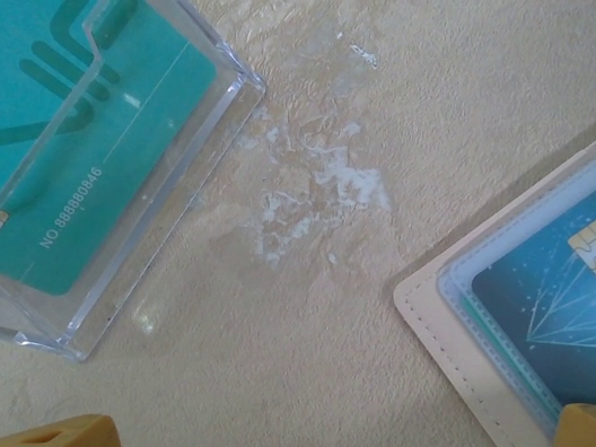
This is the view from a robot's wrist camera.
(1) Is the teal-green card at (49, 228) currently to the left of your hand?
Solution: yes
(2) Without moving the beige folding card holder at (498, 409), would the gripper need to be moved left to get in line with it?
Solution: no
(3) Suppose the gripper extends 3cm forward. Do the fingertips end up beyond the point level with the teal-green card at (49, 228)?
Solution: no
